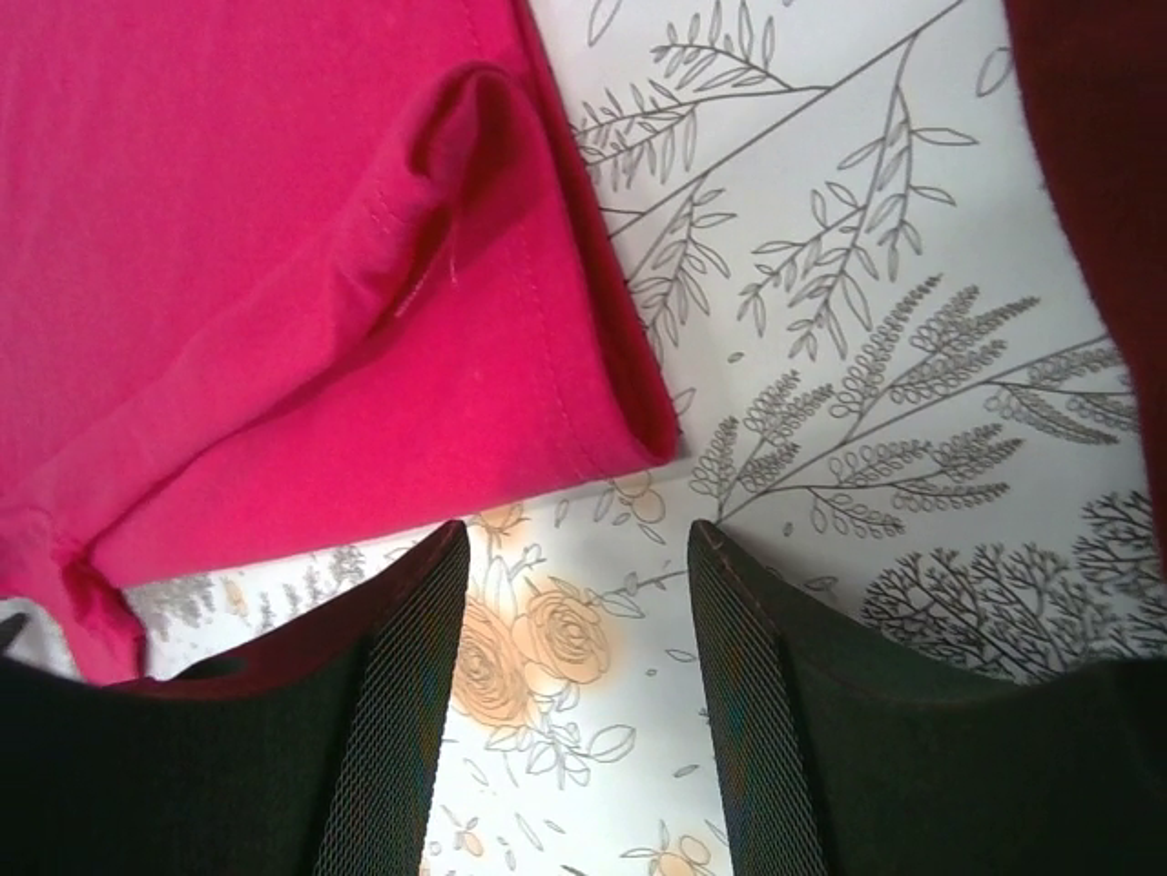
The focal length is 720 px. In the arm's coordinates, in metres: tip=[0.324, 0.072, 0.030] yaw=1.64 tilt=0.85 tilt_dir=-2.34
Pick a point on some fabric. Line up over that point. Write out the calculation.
Fabric: pixel (305, 254)
Going straight down, the gripper lands at: (626, 513)
Gap right in the picture ≈ -0.096 m
Gap up in the picture ≈ 0.056 m
Picture right, in the arm's axes = (cos(yaw), sin(yaw)) = (cos(1.64), sin(1.64)) = (-0.069, 0.998)
Picture up, in the arm's axes = (-sin(yaw), cos(yaw)) = (-0.998, -0.069)
Move = gap right × picture right + gap up × picture up = -0.096 × (-0.069, 0.998) + 0.056 × (-0.998, -0.069) = (-0.049, -0.100) m
New position = tip + move = (0.324, 0.072) + (-0.049, -0.100) = (0.275, -0.028) m
Distance to move = √((-0.049)² + (-0.100)²) = 0.111 m
Lined up already (within 0.02 m)? 0.111 ≥ 0.02, so no
